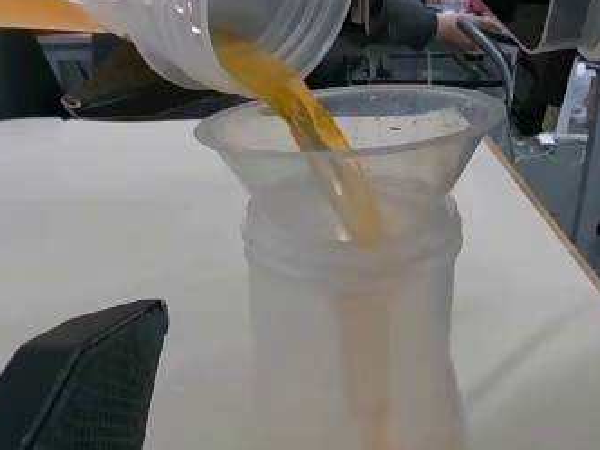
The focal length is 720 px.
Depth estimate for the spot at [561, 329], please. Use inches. 13.2in.
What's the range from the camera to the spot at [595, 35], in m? 0.171m.
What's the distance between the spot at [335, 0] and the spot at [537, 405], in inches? 7.7in.
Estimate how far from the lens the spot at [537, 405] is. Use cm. 28.0cm.
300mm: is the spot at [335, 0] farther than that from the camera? No.
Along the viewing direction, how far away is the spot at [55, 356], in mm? 74mm.
